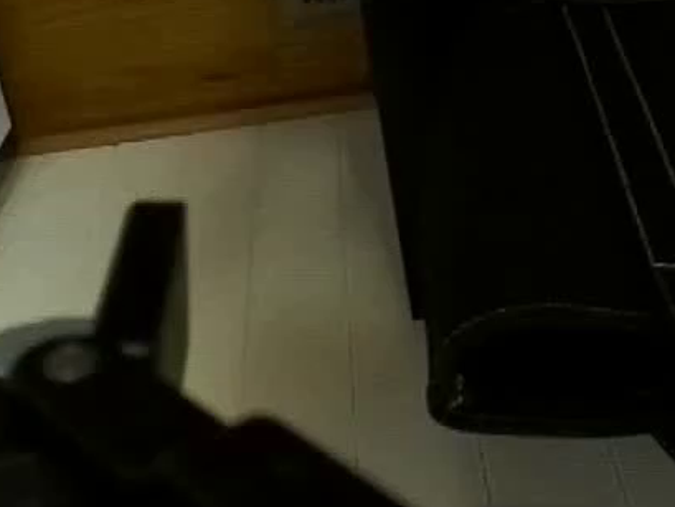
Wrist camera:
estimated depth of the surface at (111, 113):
128.1 centimeters
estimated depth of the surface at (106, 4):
121.2 centimeters
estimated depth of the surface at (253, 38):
123.8 centimeters
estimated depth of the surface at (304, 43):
124.3 centimeters
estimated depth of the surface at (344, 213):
110.1 centimeters
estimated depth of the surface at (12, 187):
123.7 centimeters
